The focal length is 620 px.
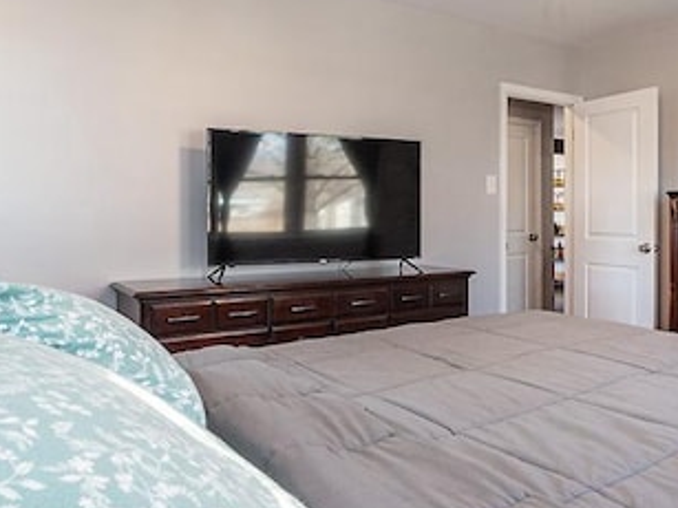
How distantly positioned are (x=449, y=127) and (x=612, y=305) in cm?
185

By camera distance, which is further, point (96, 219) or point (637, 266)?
point (637, 266)

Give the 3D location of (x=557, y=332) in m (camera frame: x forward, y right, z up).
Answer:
(2.15, 0.79, -0.28)

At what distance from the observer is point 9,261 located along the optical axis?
10.1 ft

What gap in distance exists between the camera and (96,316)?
1.25 metres

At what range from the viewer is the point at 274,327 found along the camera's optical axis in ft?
10.6

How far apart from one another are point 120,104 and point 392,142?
1501 millimetres

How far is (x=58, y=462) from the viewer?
20.0 inches

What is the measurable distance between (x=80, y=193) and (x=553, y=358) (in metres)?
2.45

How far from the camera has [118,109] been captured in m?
3.26

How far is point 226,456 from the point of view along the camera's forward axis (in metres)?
0.75

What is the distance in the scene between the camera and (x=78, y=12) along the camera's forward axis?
124 inches

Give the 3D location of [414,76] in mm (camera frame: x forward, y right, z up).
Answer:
(4139, 529, 1221)

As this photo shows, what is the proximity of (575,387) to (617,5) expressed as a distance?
3.36m

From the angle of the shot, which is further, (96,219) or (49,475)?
(96,219)

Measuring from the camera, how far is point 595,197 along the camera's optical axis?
464 cm

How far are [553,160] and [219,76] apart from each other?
11.8 ft

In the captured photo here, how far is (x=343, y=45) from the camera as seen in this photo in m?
3.87

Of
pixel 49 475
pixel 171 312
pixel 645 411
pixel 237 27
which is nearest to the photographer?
pixel 49 475

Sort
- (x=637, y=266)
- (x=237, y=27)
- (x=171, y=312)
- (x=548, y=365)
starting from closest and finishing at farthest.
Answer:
(x=548, y=365) < (x=171, y=312) < (x=237, y=27) < (x=637, y=266)

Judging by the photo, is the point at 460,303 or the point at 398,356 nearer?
the point at 398,356

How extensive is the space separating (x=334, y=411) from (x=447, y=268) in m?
3.01

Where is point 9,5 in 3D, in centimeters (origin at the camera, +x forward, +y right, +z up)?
(303, -150, 116)
